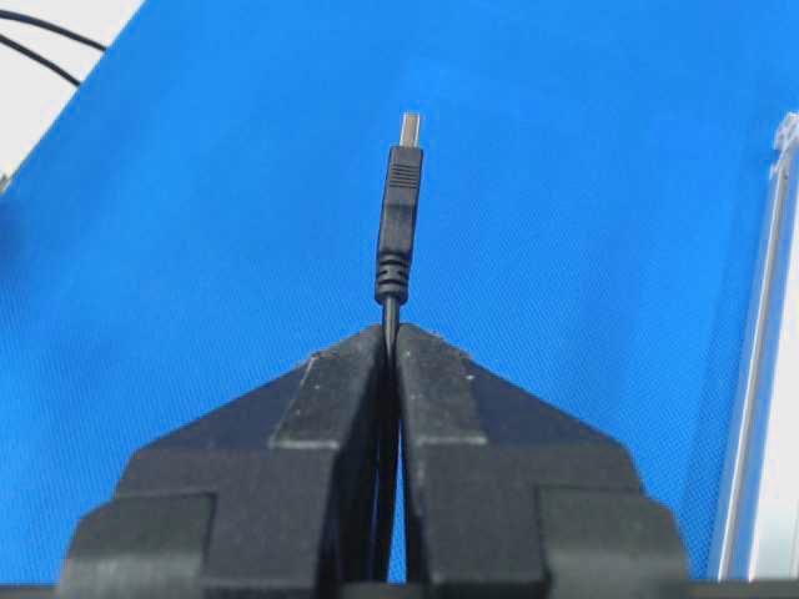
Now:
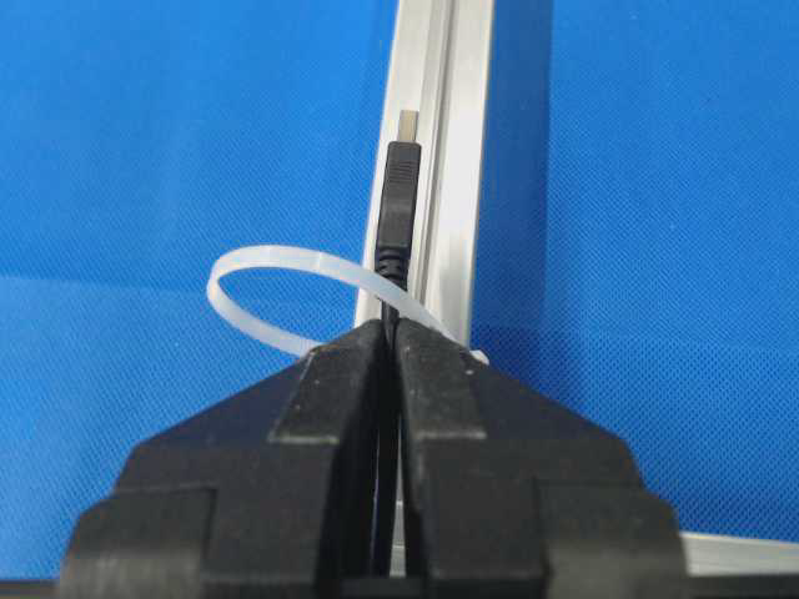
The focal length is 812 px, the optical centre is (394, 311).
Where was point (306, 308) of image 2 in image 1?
out of view
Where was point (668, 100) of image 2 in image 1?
out of view
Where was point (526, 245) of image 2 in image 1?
out of view
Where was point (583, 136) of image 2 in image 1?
out of view
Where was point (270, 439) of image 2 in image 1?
on the gripper
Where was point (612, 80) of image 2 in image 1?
out of view
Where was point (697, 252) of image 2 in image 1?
out of view
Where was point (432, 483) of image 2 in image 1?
on the gripper
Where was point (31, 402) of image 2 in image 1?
out of view
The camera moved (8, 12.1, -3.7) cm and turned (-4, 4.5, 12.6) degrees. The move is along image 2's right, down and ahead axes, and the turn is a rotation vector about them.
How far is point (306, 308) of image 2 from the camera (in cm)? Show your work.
In image 1: out of view, so can't triangulate
Depth ≈ 23.5 cm
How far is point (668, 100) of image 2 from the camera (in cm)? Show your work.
In image 1: out of view, so can't triangulate
Depth ≈ 27.1 cm
